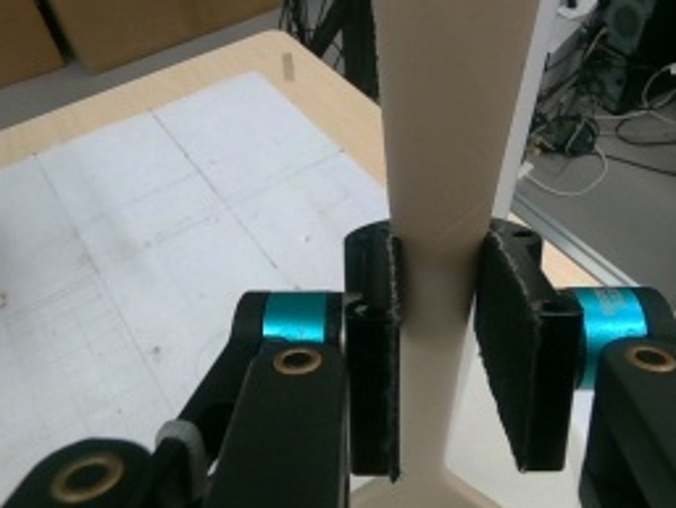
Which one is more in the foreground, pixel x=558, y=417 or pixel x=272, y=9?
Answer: pixel x=558, y=417
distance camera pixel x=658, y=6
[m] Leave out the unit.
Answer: 1.34
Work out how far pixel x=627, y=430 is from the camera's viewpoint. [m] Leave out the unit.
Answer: 0.06
